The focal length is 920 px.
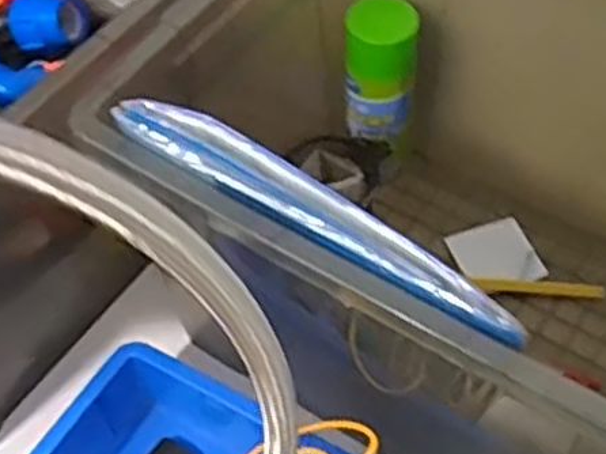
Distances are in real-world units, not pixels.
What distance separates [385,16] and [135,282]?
34.3cm

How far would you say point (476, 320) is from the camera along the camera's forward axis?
1.633ft

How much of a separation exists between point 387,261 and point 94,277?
1.394 ft

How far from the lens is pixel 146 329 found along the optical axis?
85.7cm

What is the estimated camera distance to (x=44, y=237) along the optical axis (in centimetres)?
72.3

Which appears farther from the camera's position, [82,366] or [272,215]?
[82,366]

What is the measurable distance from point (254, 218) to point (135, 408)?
30.7 centimetres

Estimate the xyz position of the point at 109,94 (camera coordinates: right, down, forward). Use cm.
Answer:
(-13.0, -8.9, 61.9)

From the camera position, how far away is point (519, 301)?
848mm

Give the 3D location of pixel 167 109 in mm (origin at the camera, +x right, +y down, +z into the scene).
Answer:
(-85, -74, 581)

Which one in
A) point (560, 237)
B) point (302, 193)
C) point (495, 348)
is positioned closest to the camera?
point (495, 348)

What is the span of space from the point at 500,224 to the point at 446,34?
0.620ft

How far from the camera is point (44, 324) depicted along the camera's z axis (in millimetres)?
854

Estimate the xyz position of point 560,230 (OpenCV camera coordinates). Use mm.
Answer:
(259, 3, 914)

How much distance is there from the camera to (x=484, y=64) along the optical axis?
2.803 ft

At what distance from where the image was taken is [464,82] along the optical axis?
87.8cm

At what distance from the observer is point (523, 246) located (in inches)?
34.03

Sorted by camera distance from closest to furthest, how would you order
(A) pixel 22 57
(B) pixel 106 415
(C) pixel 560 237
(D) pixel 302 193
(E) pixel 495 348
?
(E) pixel 495 348
(D) pixel 302 193
(B) pixel 106 415
(A) pixel 22 57
(C) pixel 560 237

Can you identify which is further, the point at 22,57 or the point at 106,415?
the point at 22,57

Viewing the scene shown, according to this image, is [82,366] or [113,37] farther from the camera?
[82,366]

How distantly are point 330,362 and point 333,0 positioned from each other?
0.32 meters

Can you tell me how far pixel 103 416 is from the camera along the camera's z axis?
2.462 ft

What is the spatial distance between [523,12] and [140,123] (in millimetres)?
384
